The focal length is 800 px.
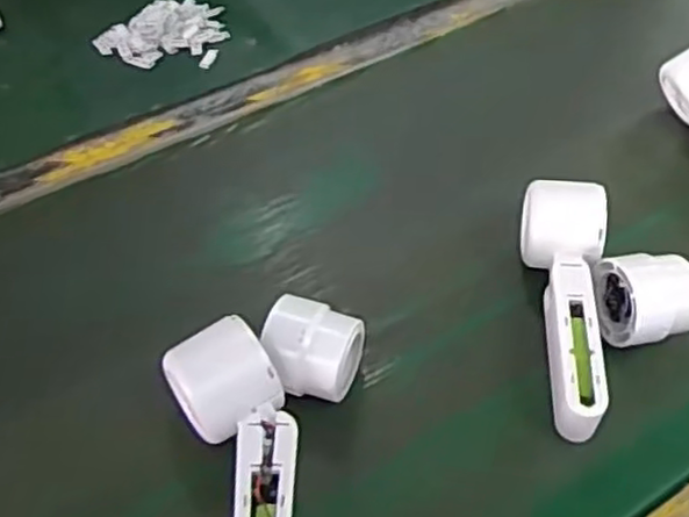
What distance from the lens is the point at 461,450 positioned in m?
0.466

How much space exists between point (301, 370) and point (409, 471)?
0.277 ft

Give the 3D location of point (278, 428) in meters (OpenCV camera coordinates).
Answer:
(-0.034, 0.088, 0.425)

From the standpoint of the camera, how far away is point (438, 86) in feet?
2.145

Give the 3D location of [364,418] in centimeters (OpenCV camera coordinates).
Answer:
(1.2, 9.3, 47.5)

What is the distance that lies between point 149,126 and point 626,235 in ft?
1.190

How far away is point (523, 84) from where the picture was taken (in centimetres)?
65.3

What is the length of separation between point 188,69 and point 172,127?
0.063m

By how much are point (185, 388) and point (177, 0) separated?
1.282 ft

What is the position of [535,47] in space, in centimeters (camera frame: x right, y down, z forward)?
(16.5, -18.3, 67.7)

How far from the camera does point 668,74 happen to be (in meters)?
0.598

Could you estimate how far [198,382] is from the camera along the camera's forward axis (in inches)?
17.36

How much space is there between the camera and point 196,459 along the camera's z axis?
45.4 cm

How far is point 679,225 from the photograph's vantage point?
0.550 metres

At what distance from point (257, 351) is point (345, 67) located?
0.309 meters

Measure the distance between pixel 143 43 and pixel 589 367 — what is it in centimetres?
44.2

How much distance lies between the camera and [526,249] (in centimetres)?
51.2

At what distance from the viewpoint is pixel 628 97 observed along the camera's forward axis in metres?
0.645
